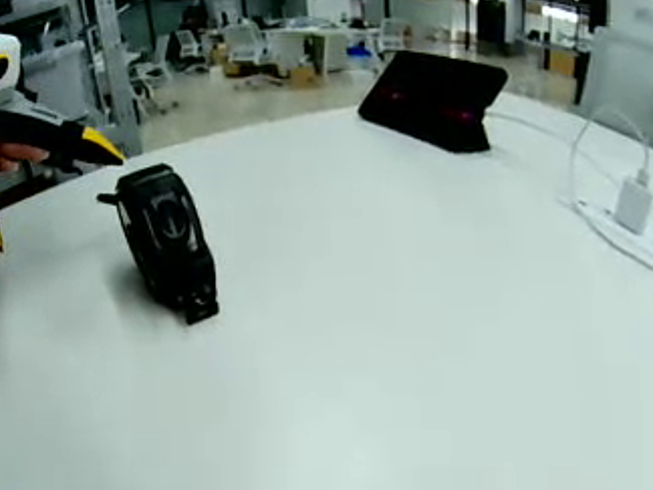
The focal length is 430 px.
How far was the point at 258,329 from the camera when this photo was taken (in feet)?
0.842

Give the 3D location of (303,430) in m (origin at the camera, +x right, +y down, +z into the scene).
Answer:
(-0.010, 0.090, 0.195)

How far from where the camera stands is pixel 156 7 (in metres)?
4.699

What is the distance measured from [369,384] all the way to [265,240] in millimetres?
164

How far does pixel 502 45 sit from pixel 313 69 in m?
2.922

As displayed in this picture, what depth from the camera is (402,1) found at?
5106mm

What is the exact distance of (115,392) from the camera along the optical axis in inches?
8.24

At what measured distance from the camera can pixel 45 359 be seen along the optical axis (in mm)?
226

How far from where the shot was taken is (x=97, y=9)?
2.588ft

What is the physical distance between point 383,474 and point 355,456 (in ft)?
0.054

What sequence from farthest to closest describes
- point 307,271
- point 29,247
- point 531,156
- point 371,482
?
1. point 531,156
2. point 29,247
3. point 307,271
4. point 371,482

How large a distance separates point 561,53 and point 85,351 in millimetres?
5987

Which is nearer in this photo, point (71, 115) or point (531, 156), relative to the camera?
point (531, 156)

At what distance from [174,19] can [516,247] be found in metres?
5.837

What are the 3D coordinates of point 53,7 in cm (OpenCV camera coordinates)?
(-122.0, -119.9, 150.1)

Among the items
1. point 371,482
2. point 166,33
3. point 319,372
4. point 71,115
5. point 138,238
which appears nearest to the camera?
point 371,482

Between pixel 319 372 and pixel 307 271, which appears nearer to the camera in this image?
pixel 319 372

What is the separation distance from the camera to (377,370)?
0.752ft

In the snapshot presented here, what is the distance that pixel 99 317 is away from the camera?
264 mm

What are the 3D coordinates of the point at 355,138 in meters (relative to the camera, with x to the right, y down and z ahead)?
(0.042, -0.144, 0.565)

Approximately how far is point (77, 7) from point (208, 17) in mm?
4556

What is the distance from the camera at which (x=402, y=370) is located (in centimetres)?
23.0

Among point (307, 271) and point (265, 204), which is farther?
point (265, 204)
